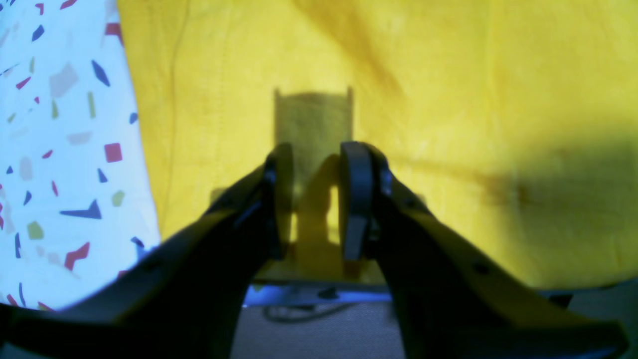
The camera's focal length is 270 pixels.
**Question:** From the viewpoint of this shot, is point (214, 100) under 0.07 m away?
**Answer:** No.

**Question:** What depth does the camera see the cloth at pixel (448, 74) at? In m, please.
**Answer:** 0.138 m.

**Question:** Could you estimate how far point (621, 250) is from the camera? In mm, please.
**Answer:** 132 mm.

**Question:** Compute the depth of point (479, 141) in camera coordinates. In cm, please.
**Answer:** 13.8 cm.

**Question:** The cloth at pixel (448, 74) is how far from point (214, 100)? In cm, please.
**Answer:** 12.1 cm.

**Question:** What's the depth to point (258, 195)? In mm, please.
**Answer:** 92 mm.

